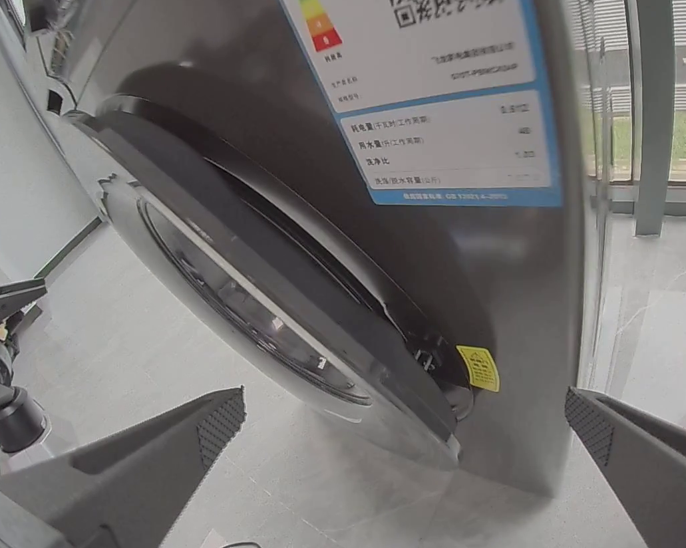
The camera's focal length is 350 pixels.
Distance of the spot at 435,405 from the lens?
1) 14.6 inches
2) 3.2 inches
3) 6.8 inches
3
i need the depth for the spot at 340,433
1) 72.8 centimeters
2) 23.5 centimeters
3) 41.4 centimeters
1
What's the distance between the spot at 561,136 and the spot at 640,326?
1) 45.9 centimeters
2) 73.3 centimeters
2
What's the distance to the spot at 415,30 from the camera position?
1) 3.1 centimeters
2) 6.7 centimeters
2
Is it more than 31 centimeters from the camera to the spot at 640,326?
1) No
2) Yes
2
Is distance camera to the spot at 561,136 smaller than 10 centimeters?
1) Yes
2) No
1
